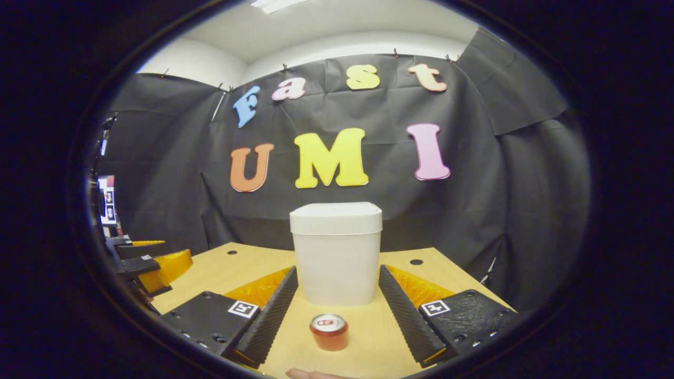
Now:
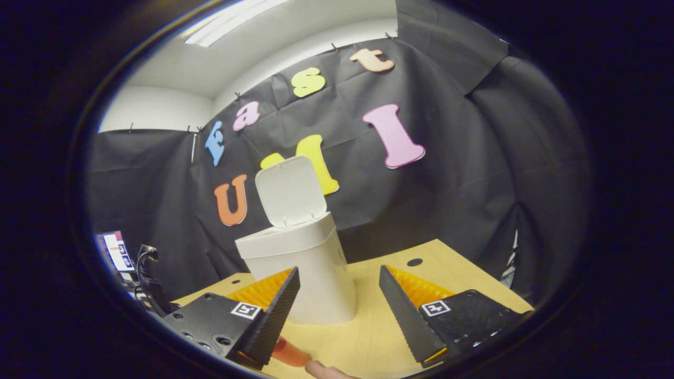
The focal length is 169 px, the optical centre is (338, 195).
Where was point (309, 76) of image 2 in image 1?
[366, 72]
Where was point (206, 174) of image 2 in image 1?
[226, 133]
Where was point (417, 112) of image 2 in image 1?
[453, 138]
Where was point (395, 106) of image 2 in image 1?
[437, 127]
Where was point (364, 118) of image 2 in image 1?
[408, 128]
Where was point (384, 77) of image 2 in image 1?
[434, 97]
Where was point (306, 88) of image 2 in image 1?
[359, 82]
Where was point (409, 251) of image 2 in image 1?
[411, 252]
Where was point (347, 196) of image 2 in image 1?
[373, 192]
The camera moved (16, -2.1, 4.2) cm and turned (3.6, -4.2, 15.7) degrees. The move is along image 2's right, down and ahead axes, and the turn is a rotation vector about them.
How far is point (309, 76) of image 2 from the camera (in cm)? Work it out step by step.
In image 1: (366, 72)
Lens distortion: too large to triangulate
Depth ≈ 73.1 cm
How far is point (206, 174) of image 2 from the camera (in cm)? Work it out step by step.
In image 1: (226, 133)
Lens distortion: too large to triangulate
Depth ≈ 89.4 cm
